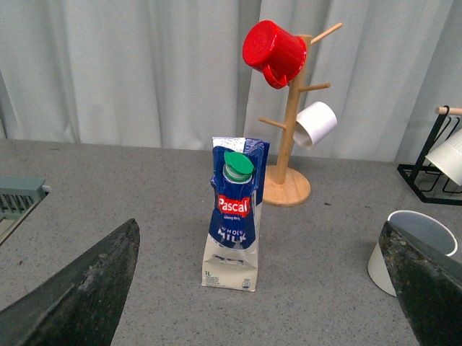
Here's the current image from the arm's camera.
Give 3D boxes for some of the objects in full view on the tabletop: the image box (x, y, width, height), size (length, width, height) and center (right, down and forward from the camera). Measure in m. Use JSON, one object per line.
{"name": "blue and white carton", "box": [202, 137, 67, 154], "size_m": [0.079, 0.069, 0.203], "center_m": [0.006, 0.068, 0.353]}

